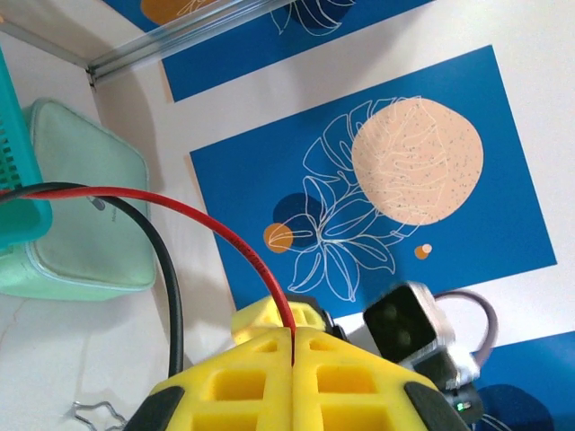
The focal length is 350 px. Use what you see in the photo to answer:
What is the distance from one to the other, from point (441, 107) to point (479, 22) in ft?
0.526

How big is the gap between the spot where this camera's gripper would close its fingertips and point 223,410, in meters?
0.036

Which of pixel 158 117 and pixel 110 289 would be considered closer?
pixel 110 289

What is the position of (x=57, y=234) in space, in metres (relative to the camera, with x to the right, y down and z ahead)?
(-0.275, 0.024, 0.419)

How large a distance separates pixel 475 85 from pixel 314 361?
28.07 inches

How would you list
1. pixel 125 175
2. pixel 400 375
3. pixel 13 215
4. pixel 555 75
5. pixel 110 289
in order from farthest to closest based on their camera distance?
pixel 555 75 > pixel 125 175 > pixel 110 289 > pixel 13 215 > pixel 400 375

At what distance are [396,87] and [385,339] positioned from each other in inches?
22.35

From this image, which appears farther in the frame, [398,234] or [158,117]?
[158,117]

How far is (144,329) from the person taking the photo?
644 millimetres

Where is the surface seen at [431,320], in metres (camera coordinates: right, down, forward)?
(0.083, 0.061, 0.204)

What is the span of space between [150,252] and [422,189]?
503mm

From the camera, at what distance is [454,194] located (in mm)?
659

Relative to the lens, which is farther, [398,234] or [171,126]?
[171,126]

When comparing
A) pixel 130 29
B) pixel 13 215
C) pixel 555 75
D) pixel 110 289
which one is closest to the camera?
pixel 13 215

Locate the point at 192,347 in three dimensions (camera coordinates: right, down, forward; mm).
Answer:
(-210, 291, 774)

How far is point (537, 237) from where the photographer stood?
637 mm

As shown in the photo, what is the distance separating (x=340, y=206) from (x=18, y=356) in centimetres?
54.4

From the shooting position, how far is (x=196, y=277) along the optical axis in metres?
0.763

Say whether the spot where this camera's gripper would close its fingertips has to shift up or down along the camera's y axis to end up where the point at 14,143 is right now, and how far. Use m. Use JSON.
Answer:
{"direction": "up", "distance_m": 0.114}

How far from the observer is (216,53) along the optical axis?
726 mm

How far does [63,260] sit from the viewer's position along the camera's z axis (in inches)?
16.26

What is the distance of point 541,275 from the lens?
64.0 centimetres

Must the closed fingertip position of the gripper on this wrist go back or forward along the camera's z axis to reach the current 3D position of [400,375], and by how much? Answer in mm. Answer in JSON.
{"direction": "back", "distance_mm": 27}

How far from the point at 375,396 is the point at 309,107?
683 mm

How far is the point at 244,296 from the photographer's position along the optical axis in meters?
0.745

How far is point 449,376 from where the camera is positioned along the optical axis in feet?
0.665

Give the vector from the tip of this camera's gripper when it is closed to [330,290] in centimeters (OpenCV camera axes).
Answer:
(8.3, 11.7, 61.8)
